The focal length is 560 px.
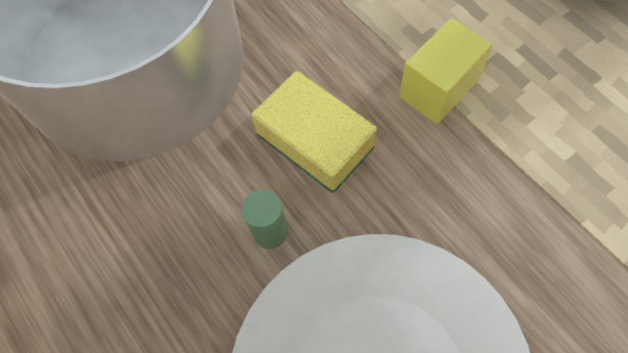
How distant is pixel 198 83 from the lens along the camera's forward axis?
0.43m

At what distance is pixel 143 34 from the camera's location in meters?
0.52

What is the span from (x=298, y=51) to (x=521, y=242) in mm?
255

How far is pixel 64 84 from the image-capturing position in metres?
0.37

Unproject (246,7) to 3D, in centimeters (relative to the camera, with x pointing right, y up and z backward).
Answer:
(-6.4, 16.0, -53.4)

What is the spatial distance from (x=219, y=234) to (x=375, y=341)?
0.474 ft

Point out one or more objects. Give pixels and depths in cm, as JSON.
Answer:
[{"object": "block", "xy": [443, 70], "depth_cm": 43.3}, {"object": "pot", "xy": [96, 23], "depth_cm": 52.8}, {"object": "sponge", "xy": [315, 131], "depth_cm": 43.6}, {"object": "cylinder", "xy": [265, 218], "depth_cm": 39.2}]

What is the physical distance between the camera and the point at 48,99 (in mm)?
383

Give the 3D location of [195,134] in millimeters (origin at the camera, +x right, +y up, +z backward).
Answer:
(-99, 35, -477)

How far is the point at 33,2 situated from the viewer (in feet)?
1.66

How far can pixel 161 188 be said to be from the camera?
0.46 meters

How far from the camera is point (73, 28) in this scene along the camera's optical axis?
0.53 meters

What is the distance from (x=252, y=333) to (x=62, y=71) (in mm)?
290

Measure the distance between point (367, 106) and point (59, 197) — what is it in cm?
26.2

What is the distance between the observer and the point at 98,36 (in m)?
0.52
